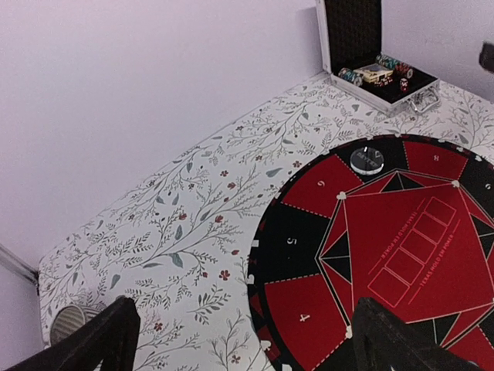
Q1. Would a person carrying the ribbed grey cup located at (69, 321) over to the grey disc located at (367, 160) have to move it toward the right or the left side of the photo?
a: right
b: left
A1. a

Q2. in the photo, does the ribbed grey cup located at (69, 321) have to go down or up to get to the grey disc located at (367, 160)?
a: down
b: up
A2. b

